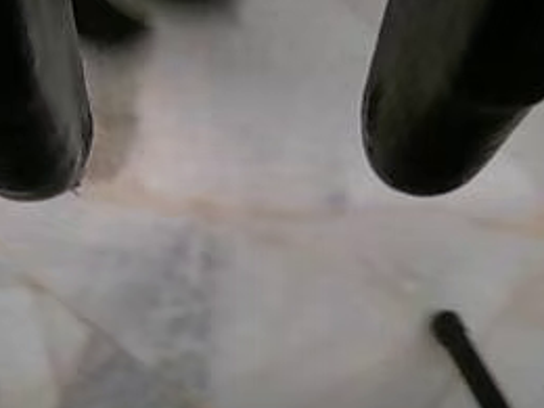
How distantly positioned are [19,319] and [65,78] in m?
0.567

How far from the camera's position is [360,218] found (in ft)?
2.205

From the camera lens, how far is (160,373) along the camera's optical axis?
64.4 cm

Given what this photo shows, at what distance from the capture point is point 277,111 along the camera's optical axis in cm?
65.1

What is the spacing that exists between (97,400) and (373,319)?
0.751 ft

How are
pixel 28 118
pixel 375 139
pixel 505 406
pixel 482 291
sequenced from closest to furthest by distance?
pixel 28 118, pixel 375 139, pixel 505 406, pixel 482 291

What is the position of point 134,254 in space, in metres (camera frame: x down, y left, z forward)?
(0.038, 0.105, 0.635)

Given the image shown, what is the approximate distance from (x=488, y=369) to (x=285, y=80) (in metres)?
0.268

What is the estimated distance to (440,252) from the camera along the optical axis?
689 mm

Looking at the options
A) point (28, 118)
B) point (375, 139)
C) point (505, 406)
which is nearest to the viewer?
point (28, 118)

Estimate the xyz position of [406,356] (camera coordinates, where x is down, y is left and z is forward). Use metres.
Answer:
(0.125, -0.110, 0.687)

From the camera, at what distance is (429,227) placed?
27.00 inches

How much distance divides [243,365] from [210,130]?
18.6 centimetres

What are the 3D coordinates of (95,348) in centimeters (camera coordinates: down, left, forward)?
(11.1, 13.6, 63.1)

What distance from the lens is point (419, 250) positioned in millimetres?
685

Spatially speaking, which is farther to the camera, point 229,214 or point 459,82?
point 229,214

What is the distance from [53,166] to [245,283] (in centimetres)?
56.7

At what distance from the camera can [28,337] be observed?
62.0 cm

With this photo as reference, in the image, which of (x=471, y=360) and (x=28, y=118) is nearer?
(x=28, y=118)

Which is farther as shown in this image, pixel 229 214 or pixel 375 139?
pixel 229 214

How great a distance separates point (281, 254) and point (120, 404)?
6.77 inches

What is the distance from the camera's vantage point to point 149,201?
0.635 metres

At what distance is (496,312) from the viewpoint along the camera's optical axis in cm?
70.4
